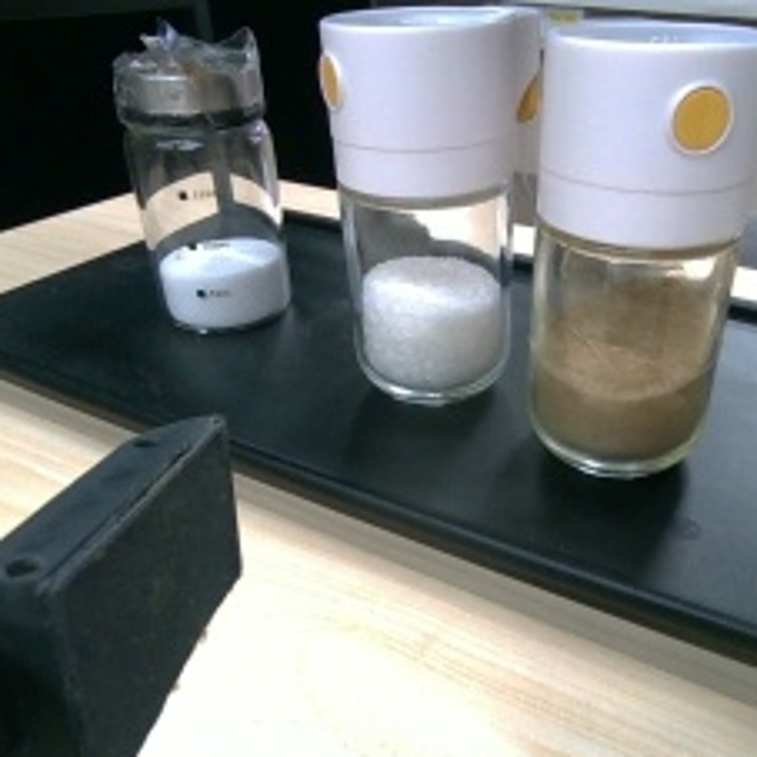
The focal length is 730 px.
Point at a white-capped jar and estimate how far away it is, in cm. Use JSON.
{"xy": [655, 85], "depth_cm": 16.8}
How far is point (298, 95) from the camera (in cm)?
132.8
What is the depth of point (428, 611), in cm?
20.5
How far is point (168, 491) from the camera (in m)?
0.067
